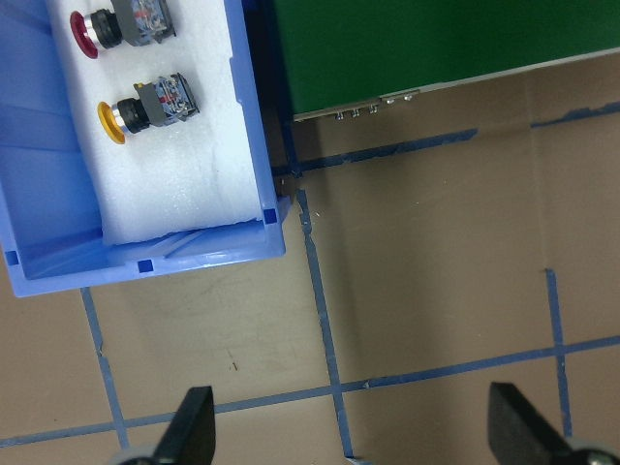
Q1. Sharing only one half of the picture, right or left, which half would mostly show the yellow button at (151, 104)?
a) right
b) left
A1. b

Q2. If a banner gradually covered the image from the bottom up, which of the yellow button at (151, 104) or the red button at (121, 25) would be hidden first?
a) the yellow button
b) the red button
A2. a

